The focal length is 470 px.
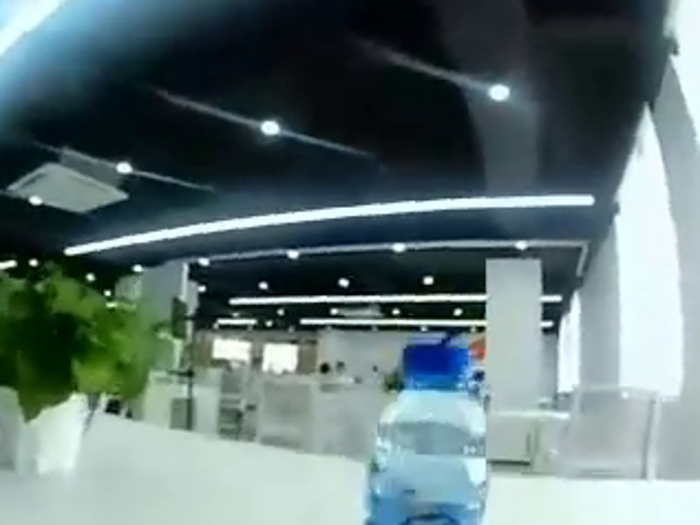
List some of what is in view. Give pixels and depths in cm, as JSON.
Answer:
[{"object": "bottle", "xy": [427, 468], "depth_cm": 21.2}, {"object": "leafy plant", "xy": [43, 347], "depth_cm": 51.5}]

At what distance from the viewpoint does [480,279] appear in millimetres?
5404

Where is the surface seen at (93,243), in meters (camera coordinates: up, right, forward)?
(0.281, -2.829, 4.653)

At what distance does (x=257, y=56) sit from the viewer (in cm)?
274.1

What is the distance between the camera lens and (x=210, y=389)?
422.2cm

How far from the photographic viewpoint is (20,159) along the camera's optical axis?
332.2 centimetres

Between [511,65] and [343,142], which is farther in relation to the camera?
[343,142]

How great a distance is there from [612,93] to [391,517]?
358.3 centimetres

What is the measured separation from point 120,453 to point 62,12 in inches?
103.72

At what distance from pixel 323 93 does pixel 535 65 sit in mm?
1460

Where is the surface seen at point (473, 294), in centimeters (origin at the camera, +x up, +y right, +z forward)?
(-34.9, 145.5, 534.7)

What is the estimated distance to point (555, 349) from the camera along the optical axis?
5380mm

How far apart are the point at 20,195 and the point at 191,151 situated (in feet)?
6.23

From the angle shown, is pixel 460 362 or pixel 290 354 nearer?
pixel 460 362

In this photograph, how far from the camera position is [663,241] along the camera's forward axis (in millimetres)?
2705

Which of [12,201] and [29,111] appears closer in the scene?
[29,111]

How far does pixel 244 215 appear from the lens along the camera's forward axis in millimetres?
4440

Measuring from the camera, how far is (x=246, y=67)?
9.278 feet
